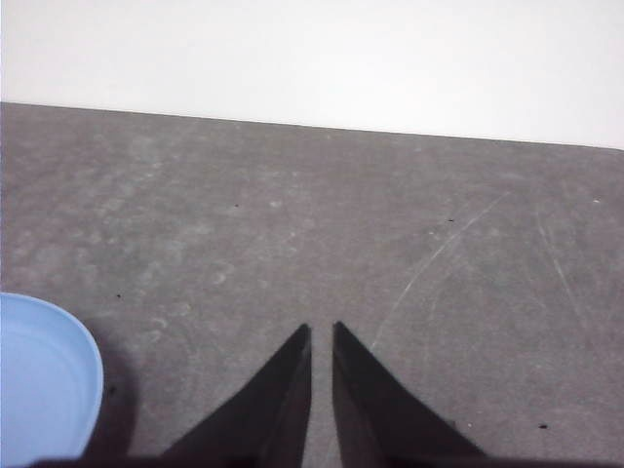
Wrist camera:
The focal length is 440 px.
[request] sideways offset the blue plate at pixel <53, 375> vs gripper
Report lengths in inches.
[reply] 6.0 in to the left.
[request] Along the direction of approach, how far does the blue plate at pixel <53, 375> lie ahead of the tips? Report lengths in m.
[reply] 0.100 m.
